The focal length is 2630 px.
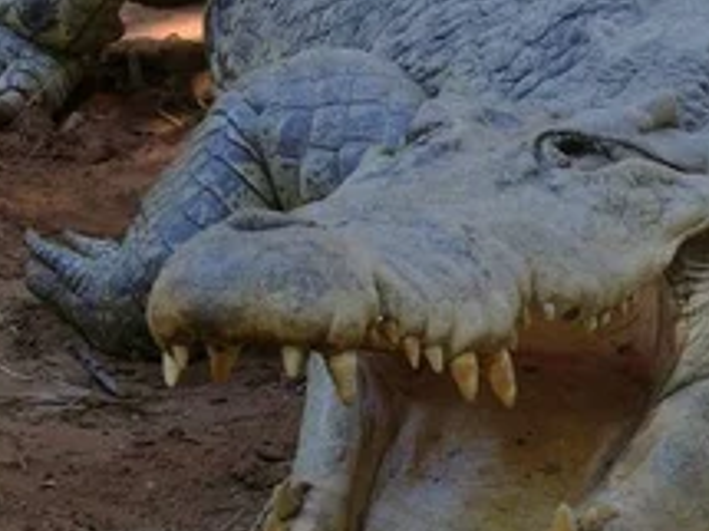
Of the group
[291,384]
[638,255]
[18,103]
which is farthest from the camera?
[18,103]

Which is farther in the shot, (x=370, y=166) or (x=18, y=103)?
(x=18, y=103)

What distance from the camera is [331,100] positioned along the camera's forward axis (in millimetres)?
4622

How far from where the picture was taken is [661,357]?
12.3ft

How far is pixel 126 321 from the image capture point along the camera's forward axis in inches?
190

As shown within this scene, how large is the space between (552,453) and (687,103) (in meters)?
0.64

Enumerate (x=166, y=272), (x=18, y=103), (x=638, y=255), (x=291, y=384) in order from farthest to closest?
(x=18, y=103) → (x=291, y=384) → (x=638, y=255) → (x=166, y=272)

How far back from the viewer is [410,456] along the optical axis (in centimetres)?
372

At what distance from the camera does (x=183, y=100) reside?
622 cm

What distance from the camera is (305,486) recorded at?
3.63 m

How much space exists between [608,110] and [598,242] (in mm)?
361

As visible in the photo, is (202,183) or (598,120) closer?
(598,120)

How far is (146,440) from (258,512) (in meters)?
0.39

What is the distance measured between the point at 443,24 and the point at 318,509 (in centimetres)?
156

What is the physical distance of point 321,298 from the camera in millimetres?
3029

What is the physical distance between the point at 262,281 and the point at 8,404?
1.74 m

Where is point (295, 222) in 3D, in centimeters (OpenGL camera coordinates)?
(-7, 5, -320)

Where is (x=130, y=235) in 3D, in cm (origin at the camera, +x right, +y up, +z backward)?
(-42, 6, -494)

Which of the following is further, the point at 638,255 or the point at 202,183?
the point at 202,183

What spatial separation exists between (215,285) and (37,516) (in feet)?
4.40

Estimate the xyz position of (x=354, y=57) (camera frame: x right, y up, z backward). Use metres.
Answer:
(0.00, 0.37, -4.73)

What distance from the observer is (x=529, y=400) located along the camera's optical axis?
12.3 ft

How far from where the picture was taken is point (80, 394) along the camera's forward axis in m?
4.72
